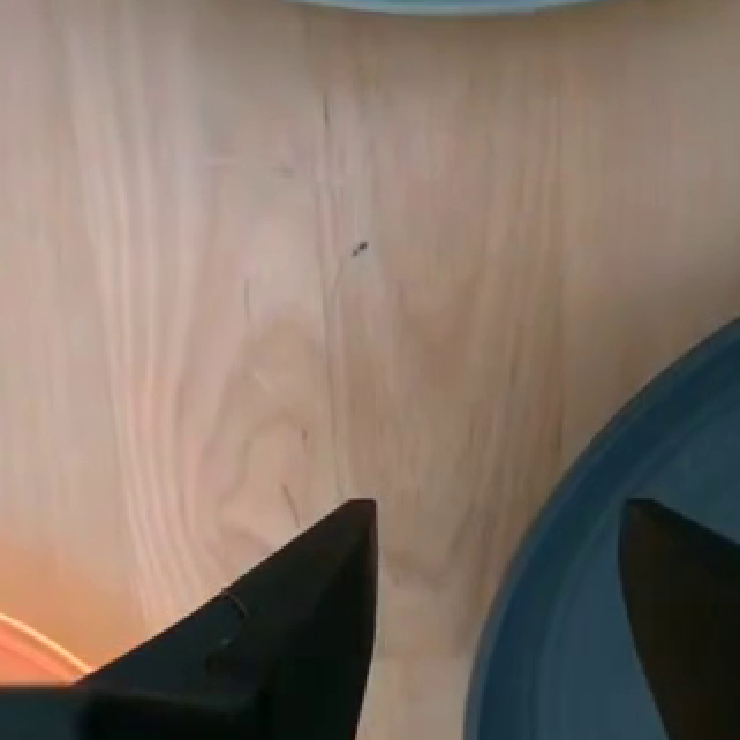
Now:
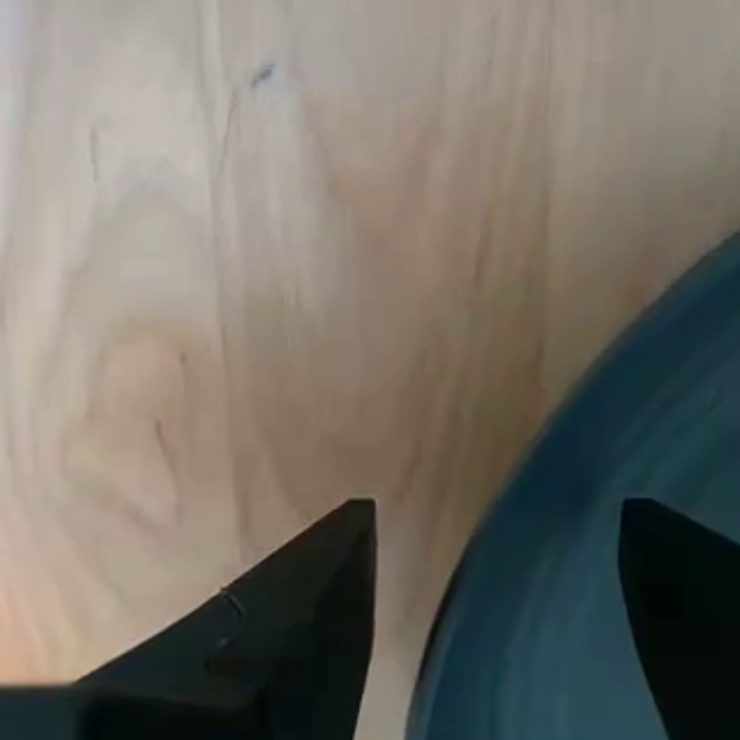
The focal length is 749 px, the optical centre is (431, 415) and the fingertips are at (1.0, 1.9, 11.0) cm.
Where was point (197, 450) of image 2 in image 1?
[311, 503]
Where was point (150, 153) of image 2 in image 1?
[285, 299]
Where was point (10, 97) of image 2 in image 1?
[192, 275]
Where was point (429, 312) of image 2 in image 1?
[478, 402]
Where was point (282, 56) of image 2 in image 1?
[373, 235]
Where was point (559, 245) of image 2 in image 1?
[570, 352]
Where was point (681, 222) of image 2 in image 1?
[660, 328]
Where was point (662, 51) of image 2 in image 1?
[638, 216]
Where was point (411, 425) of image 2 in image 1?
[466, 483]
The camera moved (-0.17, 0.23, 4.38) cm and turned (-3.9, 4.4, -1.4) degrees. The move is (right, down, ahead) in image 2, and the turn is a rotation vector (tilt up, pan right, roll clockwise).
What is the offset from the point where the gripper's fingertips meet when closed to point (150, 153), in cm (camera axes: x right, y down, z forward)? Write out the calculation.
Match in image 1: (285, 299)
Lens distortion: small
Without the rotation = (285, 299) rotated by (3.9, -4.4, 1.4) degrees = (225, 239)
Parallax in y = 239 - 153 = 86 px
Pixels from centre = 239 - 415 = -176 px
Depth = (focal length * move down - pixels from centre * move ahead) / parallax = (749 * 0.23 - (-176) * 4.38) / 86 = (172.27 - (-770.88)) / 86 = 943.15 / 86 = 11.0 cm
Right of the camera = (x - centre x) * depth / focal length = (150 - 431) * 11.0 / 749 = -4.1 cm
Down from the camera = (y - centre y) * depth / focal length = (153 - 415) * 11.0 / 749 = -3.8 cm
From the fingertips = (right, down, depth) - fingertips = (-4.1, -3.8, 11.0) - (1.0, 1.9, 11.0) = (-5.1, -5.7, 0.0) cm
Would the fingertips close on that exact spot? no
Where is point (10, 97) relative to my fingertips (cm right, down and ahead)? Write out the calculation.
Match in image 1: (192, 275)
Lens distortion: small
Without the rotation = (192, 275) rotated by (3.9, -4.4, 1.4) degrees = (127, 210)
Parallax in x = 127 - 10 = 117 px
Pixels from centre = 127 - 431 = -304 px
Depth = (focal length * move right - pixels from centre * move ahead) / parallax = (749 * (-0.17) - (-304) * 4.38) / 117 = (-127.33 - (-1331.52)) / 117 = 1204.19 / 117 = 10.3 cm
Right of the camera = (x - centre x) * depth / focal length = (10 - 431) * 10.3 / 749 = -5.8 cm
Down from the camera = (y - centre y) * depth / focal length = (97 - 415) * 10.3 / 749 = -4.4 cm
From the fingertips = (right, down, depth) - fingertips = (-5.8, -4.4, 10.3) - (1.0, 1.9, 11.0) = (-6.8, -6.3, -0.7) cm
Would the fingertips close on that exact spot? no
